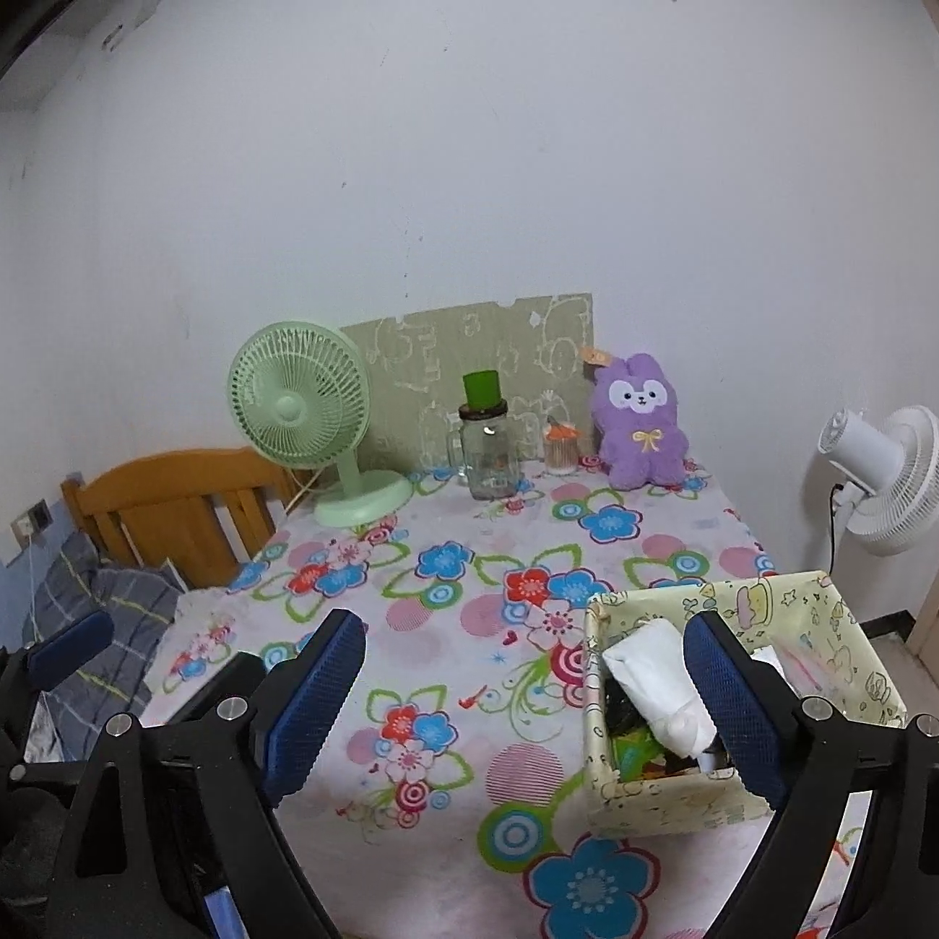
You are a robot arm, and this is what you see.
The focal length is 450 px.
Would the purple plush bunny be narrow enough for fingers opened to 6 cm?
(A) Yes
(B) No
B
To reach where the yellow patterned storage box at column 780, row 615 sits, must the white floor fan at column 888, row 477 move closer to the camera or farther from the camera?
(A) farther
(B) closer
B
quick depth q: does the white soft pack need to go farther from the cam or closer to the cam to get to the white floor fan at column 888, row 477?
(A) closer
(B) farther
B
